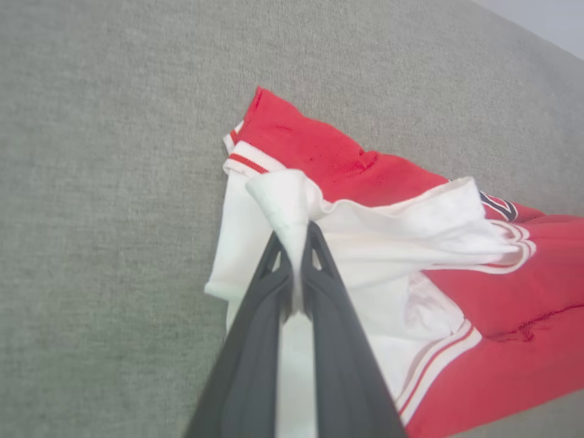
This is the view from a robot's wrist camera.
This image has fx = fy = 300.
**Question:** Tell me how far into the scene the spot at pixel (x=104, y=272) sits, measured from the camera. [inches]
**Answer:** About 5.6 inches.

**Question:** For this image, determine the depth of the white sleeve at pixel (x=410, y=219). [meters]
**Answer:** It's roughly 0.161 meters from the lens.

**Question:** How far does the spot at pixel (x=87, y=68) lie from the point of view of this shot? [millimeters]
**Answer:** The depth is 161 millimeters.

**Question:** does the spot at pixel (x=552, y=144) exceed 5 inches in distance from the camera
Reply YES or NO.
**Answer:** YES

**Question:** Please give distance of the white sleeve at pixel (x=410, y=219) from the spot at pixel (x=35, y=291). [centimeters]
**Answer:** That's roughly 18.0 centimeters.

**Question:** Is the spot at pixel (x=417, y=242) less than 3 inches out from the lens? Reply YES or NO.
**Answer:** NO

